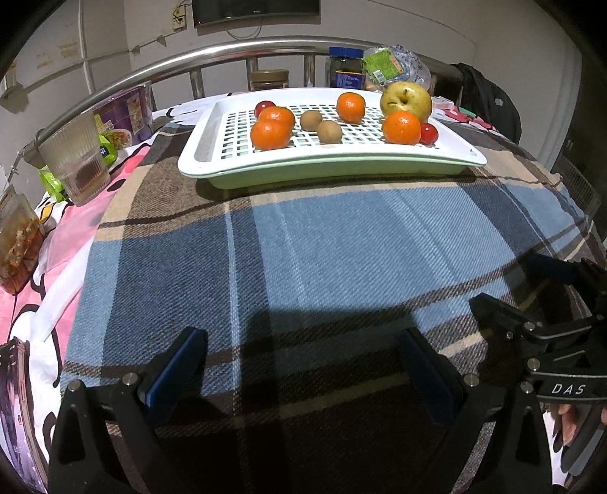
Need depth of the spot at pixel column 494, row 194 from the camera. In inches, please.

7.8 inches, roughly.

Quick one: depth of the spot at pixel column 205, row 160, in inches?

7.2 inches from the camera.

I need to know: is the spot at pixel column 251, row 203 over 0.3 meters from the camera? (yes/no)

No

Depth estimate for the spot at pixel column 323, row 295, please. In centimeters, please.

Around 12.6 centimeters.

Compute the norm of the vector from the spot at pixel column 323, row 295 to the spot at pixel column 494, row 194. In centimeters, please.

They're about 25.3 centimeters apart.

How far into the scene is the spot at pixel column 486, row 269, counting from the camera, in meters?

Around 0.135 meters.

